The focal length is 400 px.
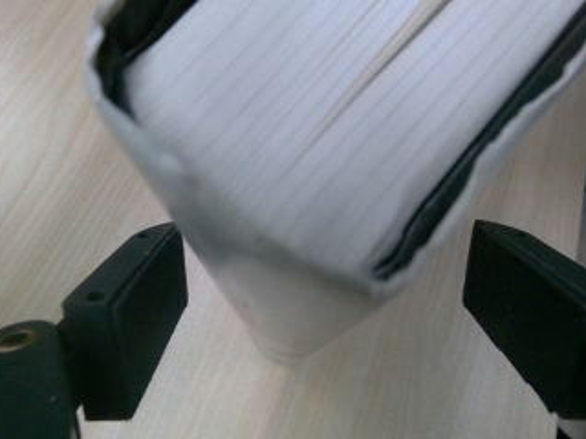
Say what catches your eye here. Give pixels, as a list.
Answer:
- white-jacketed book (312, 183)

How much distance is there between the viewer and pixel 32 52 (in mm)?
298

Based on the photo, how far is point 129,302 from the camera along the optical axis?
64 millimetres

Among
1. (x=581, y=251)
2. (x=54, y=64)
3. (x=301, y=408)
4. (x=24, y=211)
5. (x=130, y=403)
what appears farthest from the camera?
(x=581, y=251)

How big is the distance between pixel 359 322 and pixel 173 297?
6.70 inches

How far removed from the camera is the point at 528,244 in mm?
76

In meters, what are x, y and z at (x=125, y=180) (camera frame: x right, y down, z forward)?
(-0.112, -0.026, 0.263)

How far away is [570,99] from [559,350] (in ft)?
1.06

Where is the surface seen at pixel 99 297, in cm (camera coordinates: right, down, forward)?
(-3.1, 1.2, 6.2)

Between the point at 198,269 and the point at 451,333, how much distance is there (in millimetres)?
158

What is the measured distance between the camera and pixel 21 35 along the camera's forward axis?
0.30 m

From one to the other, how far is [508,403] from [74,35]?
393mm

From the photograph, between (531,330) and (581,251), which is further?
(581,251)

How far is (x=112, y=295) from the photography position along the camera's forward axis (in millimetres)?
61

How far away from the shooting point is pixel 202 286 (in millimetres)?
240

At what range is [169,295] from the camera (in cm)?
8.3

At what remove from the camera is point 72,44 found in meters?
0.30

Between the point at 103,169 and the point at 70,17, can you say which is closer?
the point at 103,169
